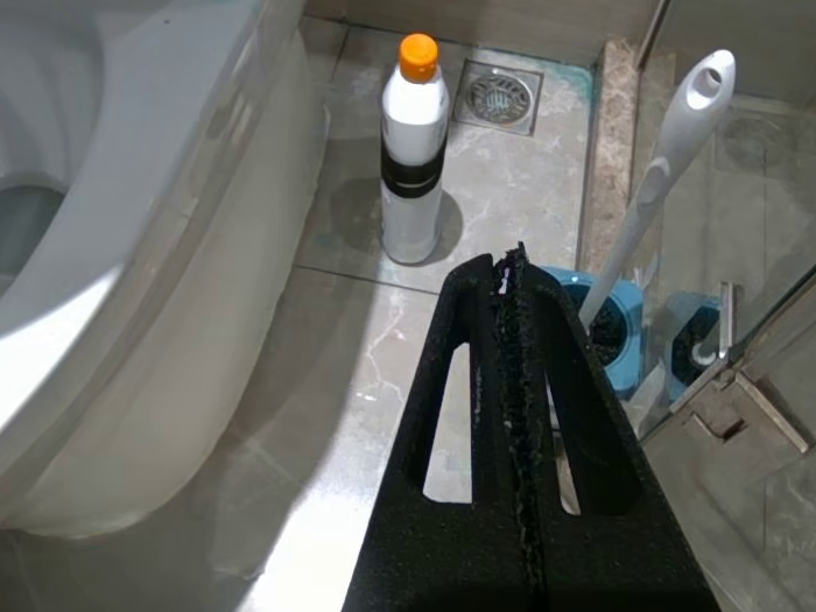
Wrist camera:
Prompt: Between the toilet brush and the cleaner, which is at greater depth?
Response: cleaner

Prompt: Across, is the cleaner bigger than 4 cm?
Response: yes

